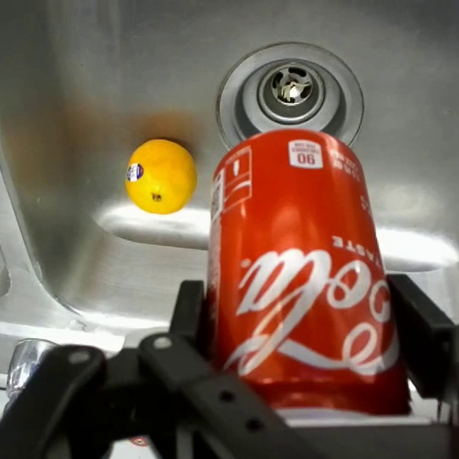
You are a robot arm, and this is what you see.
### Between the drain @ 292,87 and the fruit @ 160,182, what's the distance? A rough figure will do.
about 136 mm

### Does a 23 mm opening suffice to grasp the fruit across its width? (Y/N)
N

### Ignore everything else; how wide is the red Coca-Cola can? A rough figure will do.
about 51 mm

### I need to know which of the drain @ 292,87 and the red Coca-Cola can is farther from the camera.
the drain

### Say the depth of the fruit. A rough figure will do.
about 406 mm

